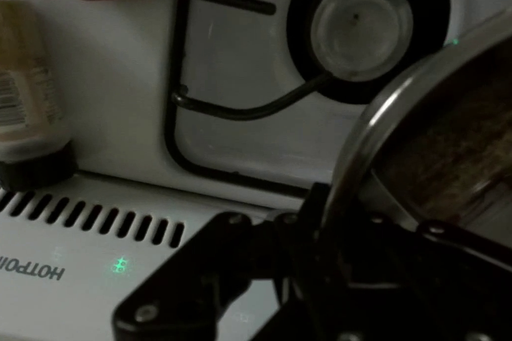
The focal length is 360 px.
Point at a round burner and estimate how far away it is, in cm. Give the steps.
Pixel: (361, 28)
Opposite edges: (310, 33), (411, 33)
Span in pixels = 411 - 310 = 101 px
Actual span ≈ 6.2 cm
Depth = focal length * actual span / span in pixels = 360 * 6.2 / 101 = 22.1 cm
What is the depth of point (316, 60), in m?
0.232
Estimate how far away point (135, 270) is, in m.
0.210
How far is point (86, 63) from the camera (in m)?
0.222
